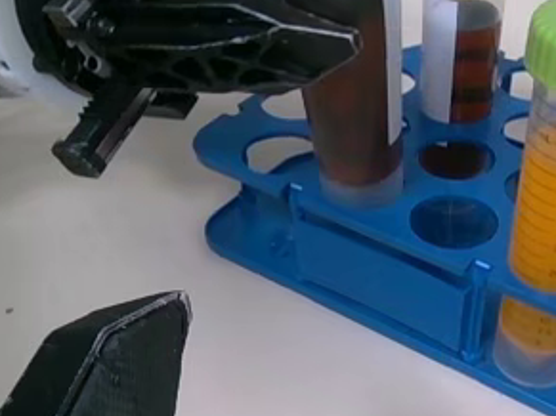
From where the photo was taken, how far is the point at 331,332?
25.6 cm

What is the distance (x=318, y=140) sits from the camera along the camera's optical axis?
0.22 metres

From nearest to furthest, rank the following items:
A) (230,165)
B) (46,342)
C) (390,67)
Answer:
(46,342) < (390,67) < (230,165)

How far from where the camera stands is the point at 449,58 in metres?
0.26

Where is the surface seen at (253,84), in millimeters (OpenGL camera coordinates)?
(-6, 32, -204)

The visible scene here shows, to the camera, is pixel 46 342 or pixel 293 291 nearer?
pixel 46 342

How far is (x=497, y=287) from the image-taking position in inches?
8.12

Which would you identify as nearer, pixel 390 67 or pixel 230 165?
pixel 390 67

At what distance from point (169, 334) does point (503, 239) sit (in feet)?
0.49

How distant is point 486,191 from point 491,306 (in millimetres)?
37

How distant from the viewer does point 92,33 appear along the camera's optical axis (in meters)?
0.22

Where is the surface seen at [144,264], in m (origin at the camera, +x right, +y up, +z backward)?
(-0.049, -0.022, -0.292)

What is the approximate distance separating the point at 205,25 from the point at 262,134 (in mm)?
78

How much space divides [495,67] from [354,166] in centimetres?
7.9

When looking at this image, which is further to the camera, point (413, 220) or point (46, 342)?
point (413, 220)

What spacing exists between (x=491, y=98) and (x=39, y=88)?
0.508 ft

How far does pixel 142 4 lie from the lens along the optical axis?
21.2 cm

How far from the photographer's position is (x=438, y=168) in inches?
10.61

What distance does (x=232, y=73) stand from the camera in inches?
8.02

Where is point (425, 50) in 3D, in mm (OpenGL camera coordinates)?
(52, 55, -267)

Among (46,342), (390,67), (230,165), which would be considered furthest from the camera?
(230,165)

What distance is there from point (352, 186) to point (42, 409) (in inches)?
6.64

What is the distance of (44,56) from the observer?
236 mm
